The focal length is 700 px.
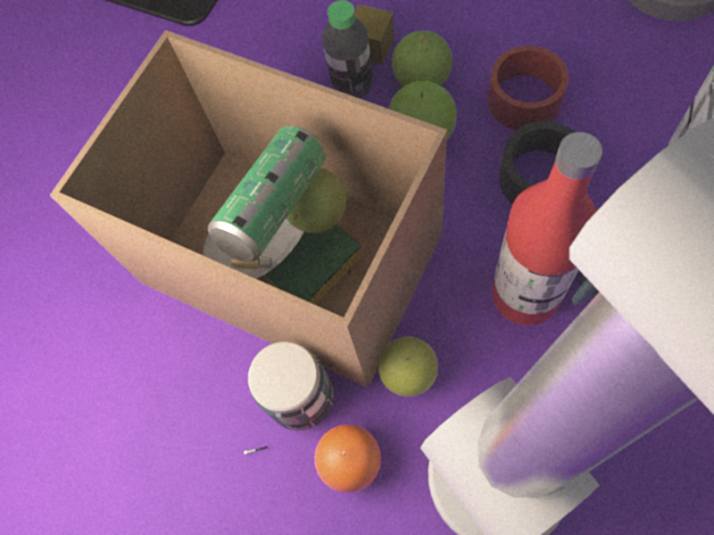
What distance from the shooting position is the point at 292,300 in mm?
574

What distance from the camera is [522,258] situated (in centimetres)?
62.8

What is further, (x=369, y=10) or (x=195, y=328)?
(x=369, y=10)

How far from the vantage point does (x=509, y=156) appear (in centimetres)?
80.1

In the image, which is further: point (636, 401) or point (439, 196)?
point (439, 196)

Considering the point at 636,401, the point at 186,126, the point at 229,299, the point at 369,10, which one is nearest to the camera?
the point at 636,401

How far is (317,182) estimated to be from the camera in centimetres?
69.7

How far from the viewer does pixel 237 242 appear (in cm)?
61.7

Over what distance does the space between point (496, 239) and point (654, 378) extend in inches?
17.78

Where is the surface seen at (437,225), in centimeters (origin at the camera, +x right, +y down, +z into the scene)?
(8.9, -4.6, 77.1)

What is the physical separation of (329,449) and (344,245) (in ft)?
0.737

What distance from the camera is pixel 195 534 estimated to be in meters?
0.722

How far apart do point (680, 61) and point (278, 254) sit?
22.10 inches

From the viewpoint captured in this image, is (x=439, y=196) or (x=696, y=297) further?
(x=439, y=196)

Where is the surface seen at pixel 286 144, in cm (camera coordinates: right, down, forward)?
(-6.6, -11.5, 65.5)

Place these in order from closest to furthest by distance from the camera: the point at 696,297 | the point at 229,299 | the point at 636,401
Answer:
the point at 696,297
the point at 636,401
the point at 229,299

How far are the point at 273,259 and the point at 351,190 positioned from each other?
12.3 centimetres

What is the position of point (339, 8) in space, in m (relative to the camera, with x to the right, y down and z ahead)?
(-0.020, -0.295, 0.800)

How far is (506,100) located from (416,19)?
0.205 m

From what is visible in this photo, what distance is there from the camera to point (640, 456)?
71.2 cm

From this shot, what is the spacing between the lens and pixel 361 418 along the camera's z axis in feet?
2.465

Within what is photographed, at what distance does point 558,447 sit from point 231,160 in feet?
1.859

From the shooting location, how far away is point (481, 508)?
584 mm
